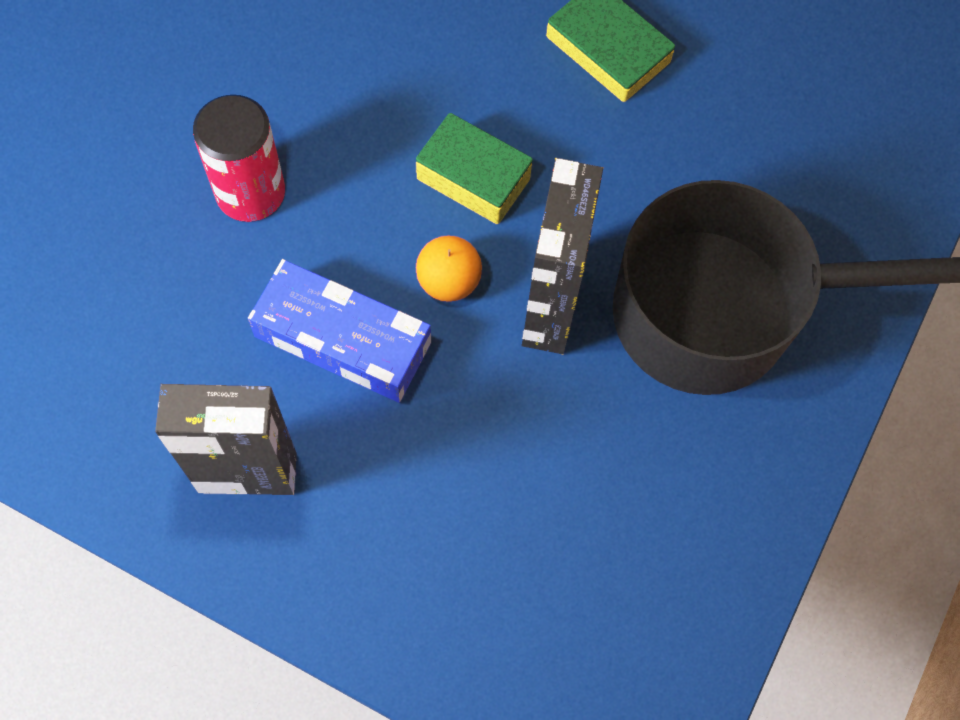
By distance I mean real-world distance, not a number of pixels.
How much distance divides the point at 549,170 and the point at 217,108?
322 millimetres

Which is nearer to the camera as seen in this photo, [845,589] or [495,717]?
[495,717]

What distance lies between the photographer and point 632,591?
1077mm

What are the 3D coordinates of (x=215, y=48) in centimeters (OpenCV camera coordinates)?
(-26.4, -31.0, 126.0)

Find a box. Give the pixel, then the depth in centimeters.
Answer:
(561, 254), 97.9 centimeters

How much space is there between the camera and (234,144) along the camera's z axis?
108.2 centimetres

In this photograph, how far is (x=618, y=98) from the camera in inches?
49.25

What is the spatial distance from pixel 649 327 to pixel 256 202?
14.88 inches

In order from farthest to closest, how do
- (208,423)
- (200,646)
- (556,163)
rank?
(200,646) → (556,163) → (208,423)

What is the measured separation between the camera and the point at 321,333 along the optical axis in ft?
3.629

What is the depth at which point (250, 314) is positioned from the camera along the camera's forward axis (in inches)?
43.75

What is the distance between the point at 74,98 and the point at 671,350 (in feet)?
2.077

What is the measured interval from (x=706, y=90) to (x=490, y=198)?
26.4 cm

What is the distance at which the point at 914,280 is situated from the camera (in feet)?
3.524

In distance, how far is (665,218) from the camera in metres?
1.152

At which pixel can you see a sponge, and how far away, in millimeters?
(473, 168), 1174 millimeters

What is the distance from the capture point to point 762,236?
1161mm

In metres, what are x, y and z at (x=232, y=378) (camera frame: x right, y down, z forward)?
(-0.222, 0.017, 1.136)

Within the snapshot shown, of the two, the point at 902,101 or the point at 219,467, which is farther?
the point at 902,101
